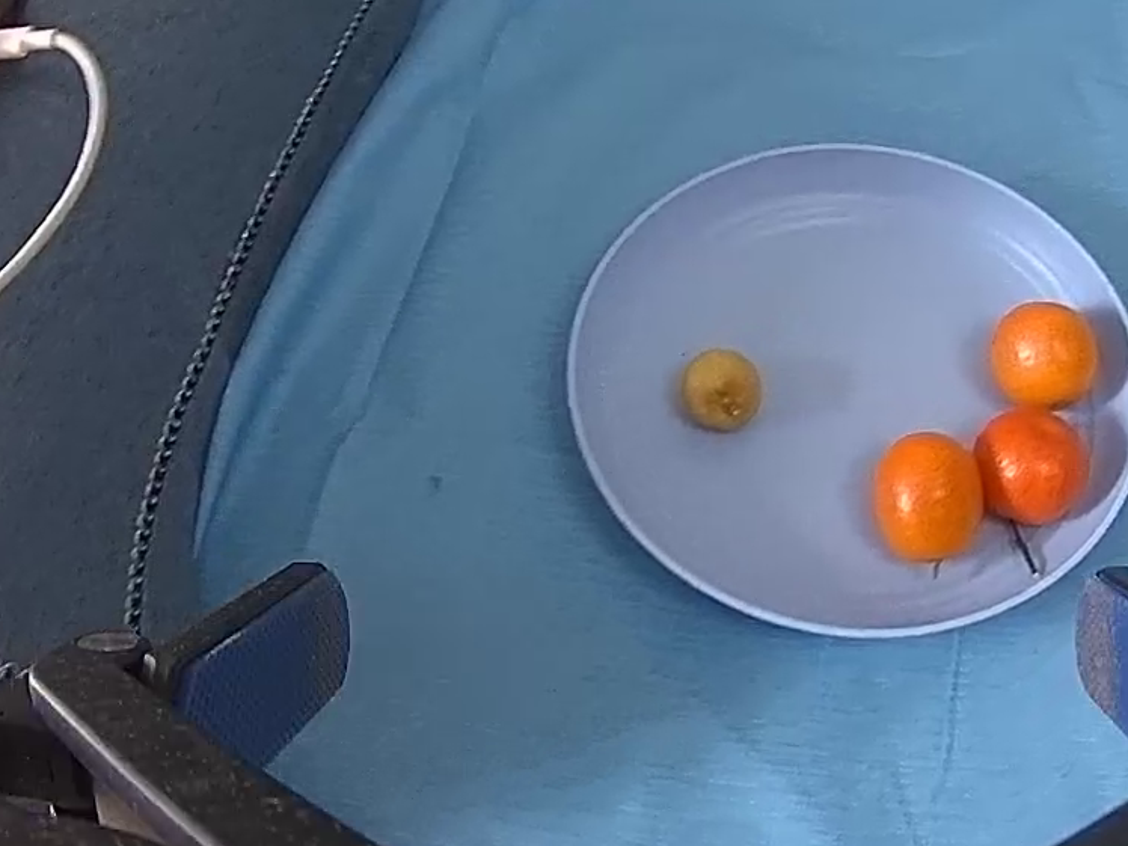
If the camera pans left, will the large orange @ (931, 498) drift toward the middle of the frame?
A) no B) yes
A
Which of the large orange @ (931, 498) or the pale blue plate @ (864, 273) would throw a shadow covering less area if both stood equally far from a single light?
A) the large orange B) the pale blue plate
A
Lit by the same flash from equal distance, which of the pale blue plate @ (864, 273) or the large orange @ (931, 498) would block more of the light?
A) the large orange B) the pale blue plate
B
